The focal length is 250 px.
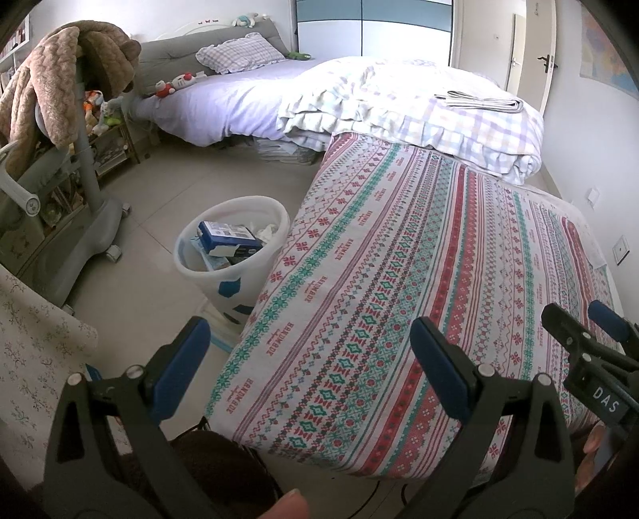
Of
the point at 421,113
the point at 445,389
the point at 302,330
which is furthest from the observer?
the point at 421,113

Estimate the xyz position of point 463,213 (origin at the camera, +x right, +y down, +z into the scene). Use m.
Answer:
(0.261, -0.064, 0.357)

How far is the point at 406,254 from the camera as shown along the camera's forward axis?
0.300 meters

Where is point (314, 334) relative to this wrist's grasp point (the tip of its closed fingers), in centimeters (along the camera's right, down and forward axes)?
(0.4, 4.8, 10.4)

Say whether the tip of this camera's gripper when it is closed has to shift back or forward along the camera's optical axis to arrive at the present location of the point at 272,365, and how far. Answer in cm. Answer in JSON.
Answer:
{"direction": "forward", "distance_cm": 8.2}

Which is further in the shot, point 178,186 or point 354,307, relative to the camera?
point 178,186

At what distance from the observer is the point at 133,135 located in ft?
3.912

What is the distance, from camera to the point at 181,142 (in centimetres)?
138.9

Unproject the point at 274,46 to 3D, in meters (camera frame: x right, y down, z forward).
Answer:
(-0.319, -1.826, 1.618)

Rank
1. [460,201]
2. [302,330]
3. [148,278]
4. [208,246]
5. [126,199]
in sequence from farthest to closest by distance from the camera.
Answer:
[126,199] → [148,278] → [460,201] → [208,246] → [302,330]

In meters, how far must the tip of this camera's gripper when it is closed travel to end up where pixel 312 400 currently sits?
0.114

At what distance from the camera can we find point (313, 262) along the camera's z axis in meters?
0.295

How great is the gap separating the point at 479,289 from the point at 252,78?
109.1 centimetres

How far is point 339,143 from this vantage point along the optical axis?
51.3 cm

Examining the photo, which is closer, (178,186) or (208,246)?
(208,246)

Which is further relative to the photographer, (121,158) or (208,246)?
(121,158)

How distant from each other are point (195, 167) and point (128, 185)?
45.2 cm

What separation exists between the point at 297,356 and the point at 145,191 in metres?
1.197

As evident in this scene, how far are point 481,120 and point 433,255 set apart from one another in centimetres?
35.1

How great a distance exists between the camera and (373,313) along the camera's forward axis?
246mm

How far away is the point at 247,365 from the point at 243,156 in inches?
44.52

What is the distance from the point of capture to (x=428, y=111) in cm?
42.3

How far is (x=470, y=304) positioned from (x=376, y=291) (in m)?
0.123

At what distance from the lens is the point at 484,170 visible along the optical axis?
42.1cm

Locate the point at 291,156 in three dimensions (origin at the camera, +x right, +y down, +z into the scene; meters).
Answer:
(-0.080, -0.421, 1.035)

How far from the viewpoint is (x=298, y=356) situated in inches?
8.62

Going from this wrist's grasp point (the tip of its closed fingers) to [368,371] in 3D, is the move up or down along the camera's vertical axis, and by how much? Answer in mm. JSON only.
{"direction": "down", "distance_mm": 79}
